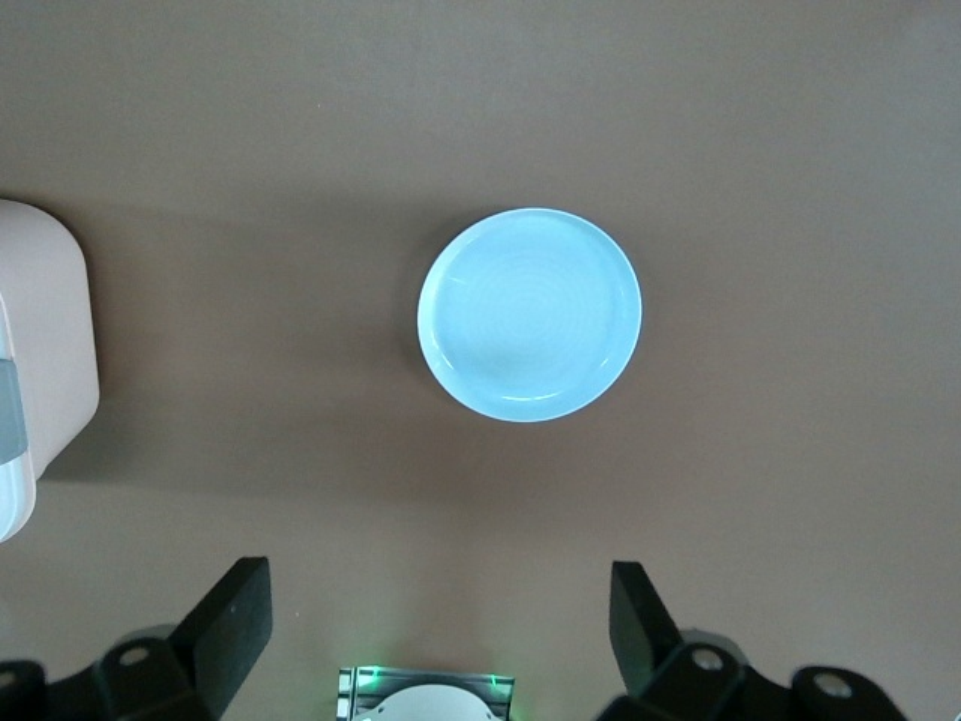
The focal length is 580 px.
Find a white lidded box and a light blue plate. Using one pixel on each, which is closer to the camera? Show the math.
White lidded box: at (38, 376), depth: about 38.7 cm
Light blue plate: at (530, 314), depth: about 49.1 cm
Compare the depths: 38.7 < 49.1
Closer: white lidded box
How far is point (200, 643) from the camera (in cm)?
11.3
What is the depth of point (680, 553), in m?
0.605
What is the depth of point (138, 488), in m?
0.542
